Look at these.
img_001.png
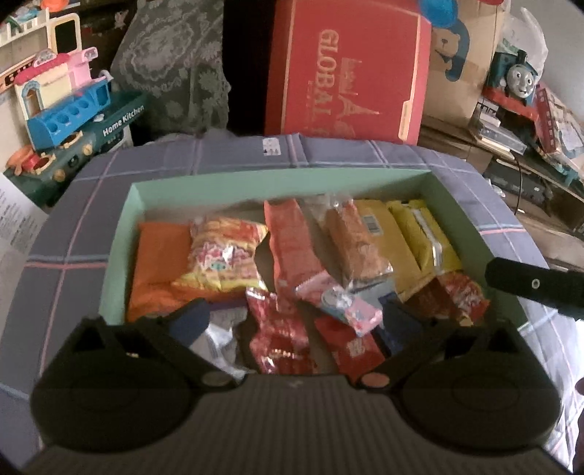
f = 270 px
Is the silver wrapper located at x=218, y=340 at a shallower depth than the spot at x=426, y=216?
yes

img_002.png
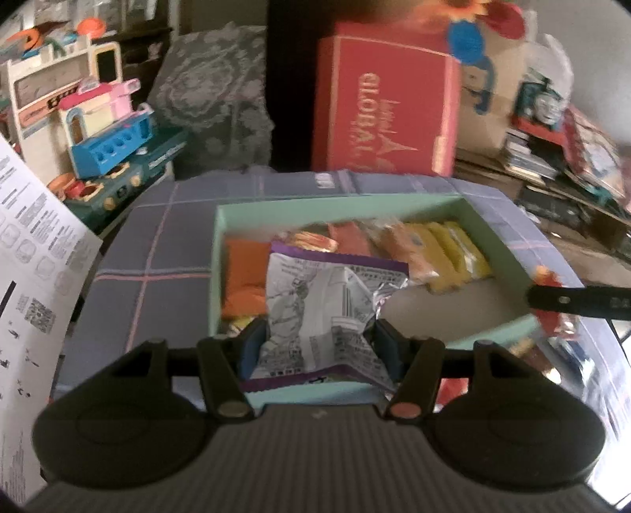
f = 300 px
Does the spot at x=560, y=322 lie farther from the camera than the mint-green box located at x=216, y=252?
no

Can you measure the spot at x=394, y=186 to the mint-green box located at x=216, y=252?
375 millimeters

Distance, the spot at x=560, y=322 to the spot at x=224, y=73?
1061 millimeters

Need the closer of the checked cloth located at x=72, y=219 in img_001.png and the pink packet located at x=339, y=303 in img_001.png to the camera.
the pink packet

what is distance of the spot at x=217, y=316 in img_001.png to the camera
203 millimeters

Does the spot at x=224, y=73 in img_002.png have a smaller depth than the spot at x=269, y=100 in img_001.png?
no

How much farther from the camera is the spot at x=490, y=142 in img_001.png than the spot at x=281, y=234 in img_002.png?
176 millimeters

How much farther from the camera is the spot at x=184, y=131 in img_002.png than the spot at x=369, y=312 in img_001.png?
623 millimeters

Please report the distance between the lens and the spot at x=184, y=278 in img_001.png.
203 millimeters

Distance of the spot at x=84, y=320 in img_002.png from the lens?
270 millimeters

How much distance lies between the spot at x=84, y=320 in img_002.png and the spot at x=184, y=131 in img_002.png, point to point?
764 millimeters

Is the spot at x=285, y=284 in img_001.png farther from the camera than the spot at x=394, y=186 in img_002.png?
no

